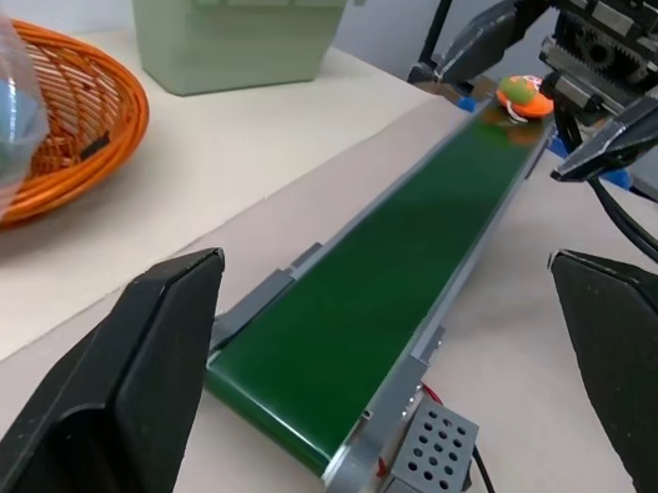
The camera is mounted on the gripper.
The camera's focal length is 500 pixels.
Distance of the spot at (245,321) from the lens? -> Roughly 25.0 cm from the viewpoint.
Taking depth into account, what's the distance between the spot at (195,371) and the spot at (295,81)? -> Around 65.2 cm.
Does the spot at (596,43) lie farther from the camera than the spot at (179,87)? -> no
Of the spot at (140,402) and the spot at (584,373), which one is farther from the camera? -> The spot at (584,373) is farther.
